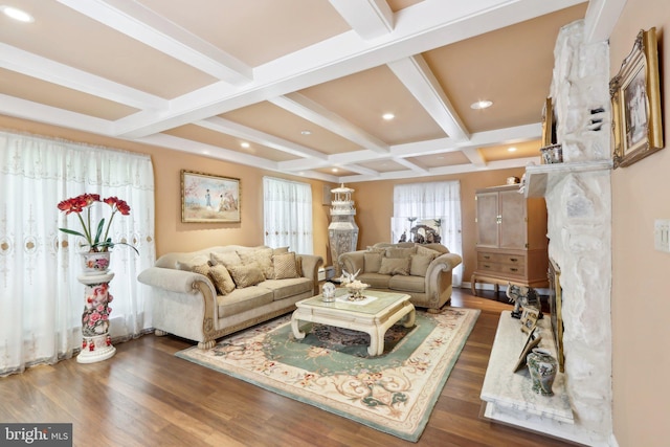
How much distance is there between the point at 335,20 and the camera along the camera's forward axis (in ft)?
6.03

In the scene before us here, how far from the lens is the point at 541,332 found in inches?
115

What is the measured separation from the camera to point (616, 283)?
5.31ft

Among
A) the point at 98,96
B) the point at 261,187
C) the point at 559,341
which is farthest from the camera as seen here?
the point at 261,187

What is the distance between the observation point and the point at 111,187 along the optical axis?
3.52m

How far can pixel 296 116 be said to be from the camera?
3.42 metres

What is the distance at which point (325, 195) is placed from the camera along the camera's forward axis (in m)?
7.15

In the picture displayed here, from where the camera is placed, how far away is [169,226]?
13.5ft

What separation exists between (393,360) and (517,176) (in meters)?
4.41

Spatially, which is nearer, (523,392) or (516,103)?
(523,392)

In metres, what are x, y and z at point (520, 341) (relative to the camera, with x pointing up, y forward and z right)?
(-1.03, 2.73, 1.63)

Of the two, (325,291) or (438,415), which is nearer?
(438,415)

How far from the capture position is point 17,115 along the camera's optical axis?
113 inches

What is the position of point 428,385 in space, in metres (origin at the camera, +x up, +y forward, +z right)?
(-1.27, 2.44, 0.73)

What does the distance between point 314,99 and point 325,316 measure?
2.15 metres

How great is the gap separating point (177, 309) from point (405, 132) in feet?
11.2

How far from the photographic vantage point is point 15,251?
2.85 meters

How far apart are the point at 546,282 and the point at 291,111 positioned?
15.4ft

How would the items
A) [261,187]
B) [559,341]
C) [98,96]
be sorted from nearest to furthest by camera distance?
1. [559,341]
2. [98,96]
3. [261,187]

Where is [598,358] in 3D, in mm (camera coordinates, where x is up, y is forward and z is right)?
(-756, 1750, 1474)

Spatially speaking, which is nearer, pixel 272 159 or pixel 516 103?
pixel 516 103

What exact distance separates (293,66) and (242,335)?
287cm

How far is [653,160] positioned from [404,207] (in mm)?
5543
